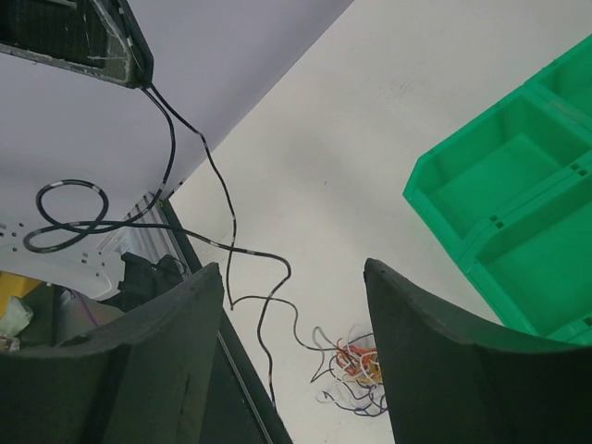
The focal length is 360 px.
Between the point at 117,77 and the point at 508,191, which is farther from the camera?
the point at 508,191

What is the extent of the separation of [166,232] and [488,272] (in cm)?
62.0

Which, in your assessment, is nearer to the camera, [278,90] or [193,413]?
[193,413]

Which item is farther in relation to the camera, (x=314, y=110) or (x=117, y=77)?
(x=314, y=110)

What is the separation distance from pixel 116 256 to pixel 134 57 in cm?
48.0

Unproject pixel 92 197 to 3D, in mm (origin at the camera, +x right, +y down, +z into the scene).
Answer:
(-457, -66, 802)

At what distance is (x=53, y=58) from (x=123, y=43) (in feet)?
0.110

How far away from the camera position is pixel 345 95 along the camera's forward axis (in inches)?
25.65

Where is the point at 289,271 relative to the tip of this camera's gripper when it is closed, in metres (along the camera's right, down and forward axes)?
(-0.010, 0.053, 0.422)

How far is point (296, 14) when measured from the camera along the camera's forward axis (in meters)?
0.776

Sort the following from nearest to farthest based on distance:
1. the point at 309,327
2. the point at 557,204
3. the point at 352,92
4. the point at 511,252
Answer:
the point at 557,204 < the point at 511,252 < the point at 309,327 < the point at 352,92

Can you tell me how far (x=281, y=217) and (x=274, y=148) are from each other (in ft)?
0.513

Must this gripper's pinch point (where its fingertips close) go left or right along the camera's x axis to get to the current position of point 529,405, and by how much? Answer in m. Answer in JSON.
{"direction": "right", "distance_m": 0.035}

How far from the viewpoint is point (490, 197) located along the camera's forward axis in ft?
1.489

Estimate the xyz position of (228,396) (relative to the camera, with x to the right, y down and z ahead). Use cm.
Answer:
(-10.3, 25.5, 53.9)

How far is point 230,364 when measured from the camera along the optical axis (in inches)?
22.11

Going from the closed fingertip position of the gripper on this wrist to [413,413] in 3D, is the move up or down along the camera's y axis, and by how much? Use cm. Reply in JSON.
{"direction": "down", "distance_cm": 3.1}

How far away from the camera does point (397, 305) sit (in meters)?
0.105

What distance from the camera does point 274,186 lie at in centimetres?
65.8

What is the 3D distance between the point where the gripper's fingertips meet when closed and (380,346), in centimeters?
4.5

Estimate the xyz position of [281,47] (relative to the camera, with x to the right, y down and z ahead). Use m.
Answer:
(-0.035, -0.403, 0.807)

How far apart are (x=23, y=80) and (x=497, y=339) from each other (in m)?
0.782

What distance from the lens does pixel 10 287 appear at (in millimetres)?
950

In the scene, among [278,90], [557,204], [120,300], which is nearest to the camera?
[557,204]

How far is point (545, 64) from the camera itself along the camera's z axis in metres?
0.485

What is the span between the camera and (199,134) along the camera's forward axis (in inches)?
32.49

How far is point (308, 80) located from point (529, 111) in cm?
42.6
